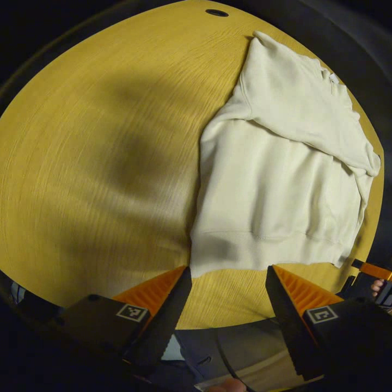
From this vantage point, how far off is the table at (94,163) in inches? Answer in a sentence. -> From where the picture was taken, the table at (94,163) is about 5.1 inches away.
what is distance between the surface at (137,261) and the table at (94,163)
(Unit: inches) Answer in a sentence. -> The vector from the surface at (137,261) to the table at (94,163) has a length of 4.2 inches.
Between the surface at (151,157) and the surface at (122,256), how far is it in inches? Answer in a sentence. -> As the crow flies, the surface at (122,256) to the surface at (151,157) is 4.1 inches.
